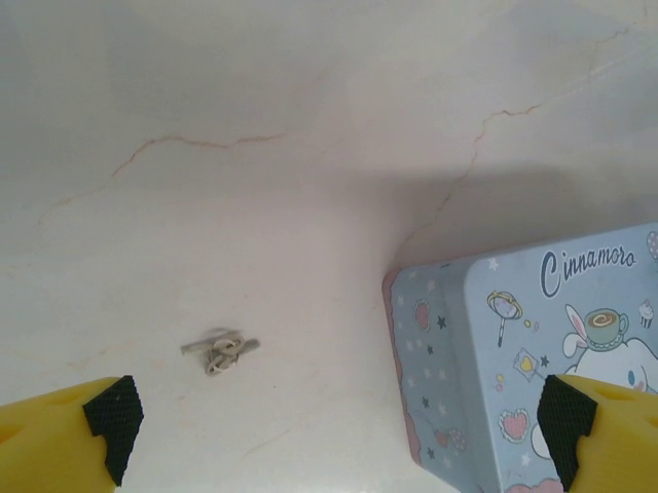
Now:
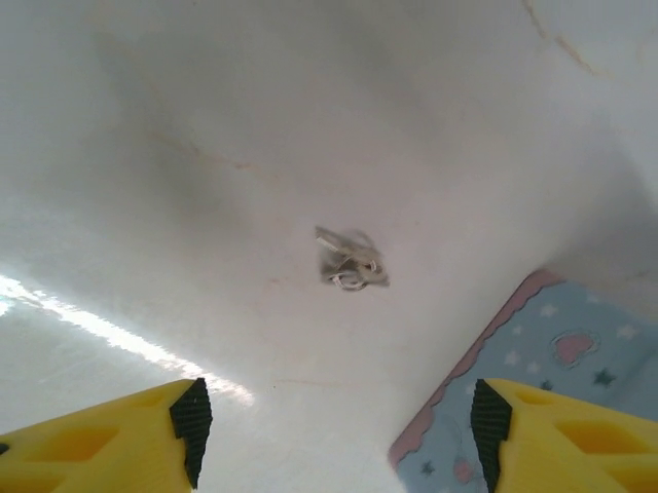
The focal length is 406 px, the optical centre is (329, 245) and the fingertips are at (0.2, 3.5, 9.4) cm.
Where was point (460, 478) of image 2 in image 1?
[442, 443]
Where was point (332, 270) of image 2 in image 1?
[208, 365]
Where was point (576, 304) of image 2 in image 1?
[407, 285]
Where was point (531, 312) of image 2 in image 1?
[396, 308]
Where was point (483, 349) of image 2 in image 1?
[398, 350]
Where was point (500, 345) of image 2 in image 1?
[401, 341]
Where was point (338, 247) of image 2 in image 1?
[204, 349]
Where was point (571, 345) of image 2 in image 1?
[421, 314]
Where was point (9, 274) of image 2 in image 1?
out of view
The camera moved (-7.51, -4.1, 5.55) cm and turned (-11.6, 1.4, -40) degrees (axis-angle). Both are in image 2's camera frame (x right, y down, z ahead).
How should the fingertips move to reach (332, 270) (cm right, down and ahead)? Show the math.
Same point in image 1: (208, 365)
Lens distortion: small
With the camera's turn undone = (208, 365) rotated by (11.6, -1.4, 40) degrees = (179, 180)
Parallax in x = 179 - 332 = -153 px
Pixels from centre = 179 - 329 = -150 px
Depth = (focal length * move right - pixels from centre * move ahead) / parallax = (406 * (-7.51) - (-150) * 5.55) / (-153) = (-3049.06 - (-832.5)) / (-153) = -2216.56 / (-153) = 14.5 cm
Right of the camera = (x - centre x) * depth / focal length = (332 - 329) * 14.5 / 406 = 0.1 cm
Down from the camera = (y - centre y) * depth / focal length = (270 - 245) * 14.5 / 406 = 0.9 cm
Offset = (right, down, depth) - fingertips = (0.1, 0.9, 14.5) - (0.2, 3.5, 9.4) = (-0.1, -2.6, 5.1) cm
If I closed now, would that point be between the fingertips? no
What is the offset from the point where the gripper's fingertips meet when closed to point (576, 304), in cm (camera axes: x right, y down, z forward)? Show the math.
Same point in image 1: (407, 285)
Lens distortion: small
With the camera's turn undone = (407, 285) rotated by (11.6, -1.4, 40) degrees = (381, 246)
Parallax in x = 381 - 576 = -195 px
Pixels from centre = 381 - 329 = 52 px
Depth = (focal length * move right - pixels from centre * move ahead) / parallax = (406 * (-7.51) - 52 * 5.55) / (-195) = (-3049.06 - 288.6) / (-195) = -3337.66 / (-195) = 17.1 cm
Right of the camera = (x - centre x) * depth / focal length = (576 - 329) * 17.1 / 406 = 10.4 cm
Down from the camera = (y - centre y) * depth / focal length = (304 - 245) * 17.1 / 406 = 2.5 cm
Offset = (right, down, depth) - fingertips = (10.4, 2.5, 17.1) - (0.2, 3.5, 9.4) = (10.2, -1.0, 7.7) cm
If I closed now, would that point be between the fingertips? no
